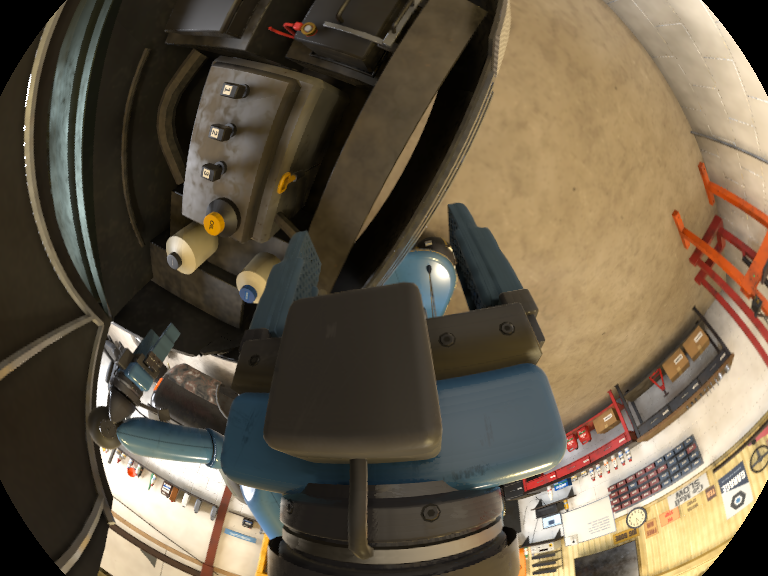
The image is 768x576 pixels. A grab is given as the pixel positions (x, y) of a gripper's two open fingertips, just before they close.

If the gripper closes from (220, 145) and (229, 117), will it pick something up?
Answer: Yes

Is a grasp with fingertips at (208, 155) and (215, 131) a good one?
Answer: No

